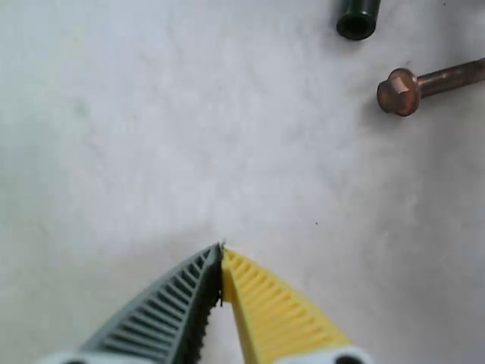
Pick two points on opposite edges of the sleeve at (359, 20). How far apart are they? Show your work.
Actual span ≈ 1.8 cm
Endpoints: (338, 20), (377, 20)
Span in pixels = 377 - 338 = 39 px
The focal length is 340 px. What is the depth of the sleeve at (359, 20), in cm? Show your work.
Depth = focal length · actual span / span in pixels = 340 · 1.8 / 39 = 15.7 cm
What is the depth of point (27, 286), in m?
0.15
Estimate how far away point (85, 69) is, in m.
0.17
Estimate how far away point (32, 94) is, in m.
0.17
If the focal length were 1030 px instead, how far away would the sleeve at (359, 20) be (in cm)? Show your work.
Depth = focal length · actual span / span in pixels = 1030 · 1.8 / 39 = 47.5 cm
